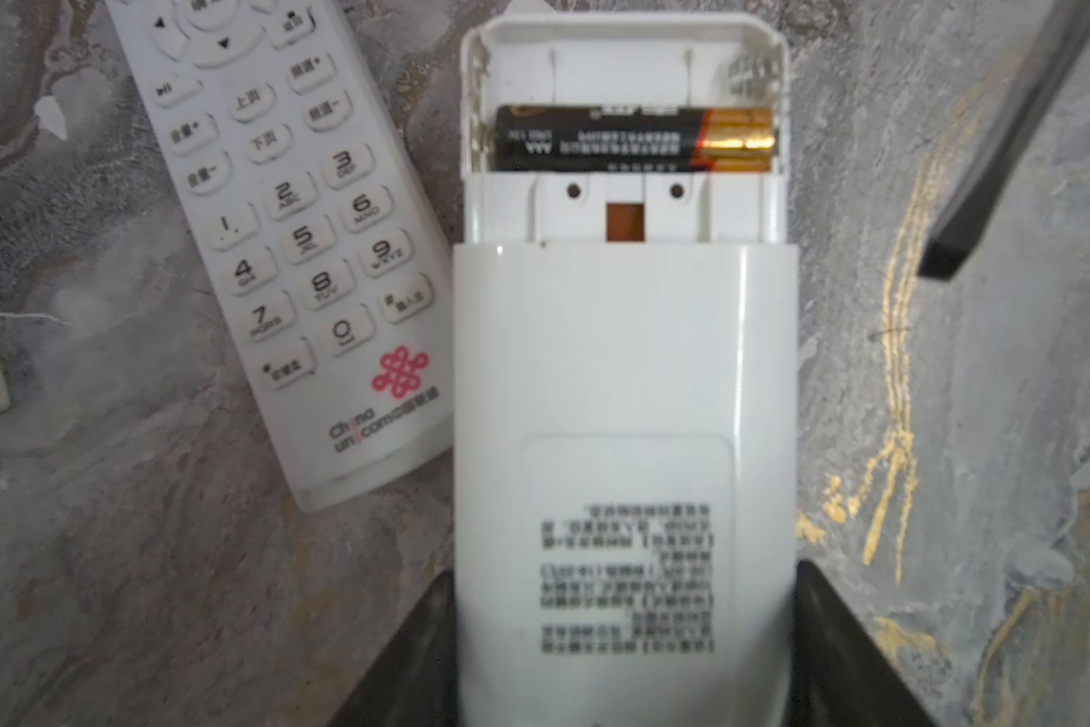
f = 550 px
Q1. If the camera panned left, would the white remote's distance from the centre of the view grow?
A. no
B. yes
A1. A

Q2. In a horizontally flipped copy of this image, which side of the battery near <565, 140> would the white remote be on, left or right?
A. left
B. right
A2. B

